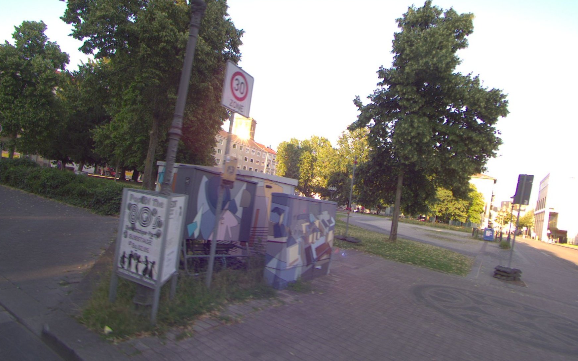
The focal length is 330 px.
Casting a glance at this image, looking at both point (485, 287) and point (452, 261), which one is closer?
point (485, 287)

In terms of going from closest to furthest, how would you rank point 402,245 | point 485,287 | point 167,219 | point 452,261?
point 167,219 → point 485,287 → point 452,261 → point 402,245

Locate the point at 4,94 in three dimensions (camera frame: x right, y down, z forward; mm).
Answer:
(-24412, -7098, 28176)

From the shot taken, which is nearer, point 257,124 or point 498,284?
point 257,124

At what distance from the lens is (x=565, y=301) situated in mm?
7506

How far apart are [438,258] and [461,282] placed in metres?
3.18

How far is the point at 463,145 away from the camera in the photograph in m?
12.1

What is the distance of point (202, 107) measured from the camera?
16840mm

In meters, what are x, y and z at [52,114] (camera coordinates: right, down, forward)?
(-22.14, -5.96, 30.71)

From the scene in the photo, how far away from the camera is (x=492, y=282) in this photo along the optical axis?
8345mm

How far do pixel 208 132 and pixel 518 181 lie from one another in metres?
13.6

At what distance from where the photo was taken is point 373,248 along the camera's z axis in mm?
10468

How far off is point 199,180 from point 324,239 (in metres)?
2.57

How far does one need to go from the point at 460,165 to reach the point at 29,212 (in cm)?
1396

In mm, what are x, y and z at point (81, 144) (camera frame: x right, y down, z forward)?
(-23661, -3959, 37366)

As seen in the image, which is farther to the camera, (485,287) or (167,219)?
(485,287)

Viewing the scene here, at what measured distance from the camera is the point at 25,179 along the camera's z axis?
1483 cm

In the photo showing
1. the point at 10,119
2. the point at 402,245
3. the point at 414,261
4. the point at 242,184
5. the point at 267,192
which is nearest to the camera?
the point at 242,184

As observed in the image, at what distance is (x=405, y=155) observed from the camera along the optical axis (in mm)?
11000

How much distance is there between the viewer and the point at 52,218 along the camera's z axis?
28.9ft

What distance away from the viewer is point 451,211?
78.8 meters

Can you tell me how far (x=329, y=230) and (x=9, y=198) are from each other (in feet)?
40.0

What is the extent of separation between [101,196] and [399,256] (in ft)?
32.7
